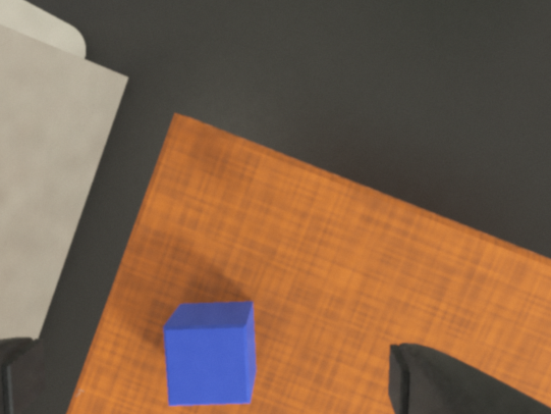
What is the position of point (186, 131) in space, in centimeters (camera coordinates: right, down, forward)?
(-3.0, -2.6, 18.2)

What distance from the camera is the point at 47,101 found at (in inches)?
26.91

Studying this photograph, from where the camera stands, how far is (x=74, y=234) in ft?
3.16

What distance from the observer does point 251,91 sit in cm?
92.2

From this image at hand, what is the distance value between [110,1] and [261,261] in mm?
864

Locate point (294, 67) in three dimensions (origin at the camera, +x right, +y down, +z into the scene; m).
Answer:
(0.034, -0.241, 0.914)

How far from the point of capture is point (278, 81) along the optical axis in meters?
0.92

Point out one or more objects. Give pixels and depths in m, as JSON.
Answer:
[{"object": "block", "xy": [210, 354], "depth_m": 0.164}]

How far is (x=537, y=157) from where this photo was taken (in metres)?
0.91

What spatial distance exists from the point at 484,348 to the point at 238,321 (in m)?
0.09

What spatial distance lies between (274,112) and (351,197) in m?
0.76

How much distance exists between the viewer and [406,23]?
898 mm

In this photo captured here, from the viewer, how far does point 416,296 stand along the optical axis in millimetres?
186

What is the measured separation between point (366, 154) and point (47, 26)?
0.54m

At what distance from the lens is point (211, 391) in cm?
16.5
